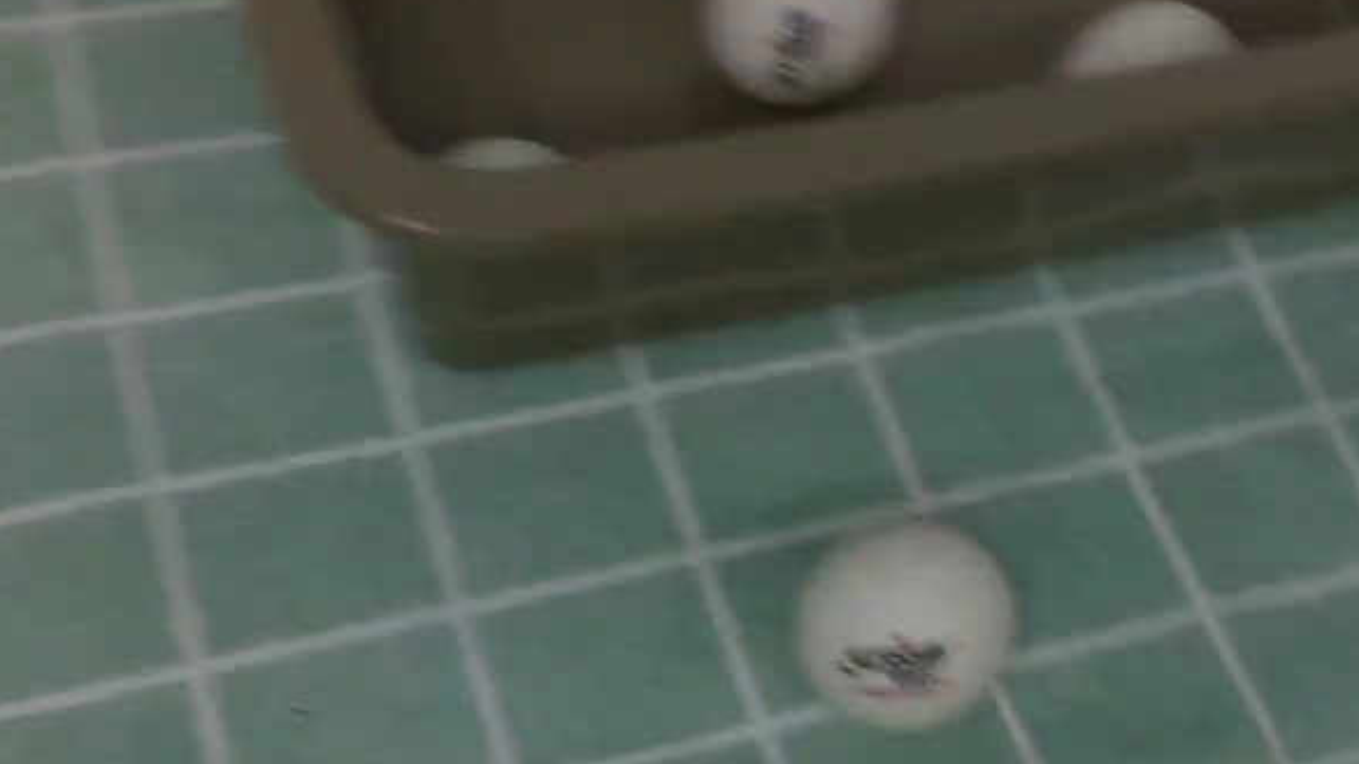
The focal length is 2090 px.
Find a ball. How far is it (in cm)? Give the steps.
Pixel: (907, 607)
Endpoints: (810, 576), (1000, 671)
Apparent size = √((1000 - 810)² + (671 - 576)²) = 212 px
Real size ≈ 3.5 cm
Depth = focal length · real size / apparent size = 2090 · 3.5 / 212 = 34.5 cm
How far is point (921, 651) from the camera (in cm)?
34.1
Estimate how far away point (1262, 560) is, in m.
0.376
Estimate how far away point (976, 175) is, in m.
0.305
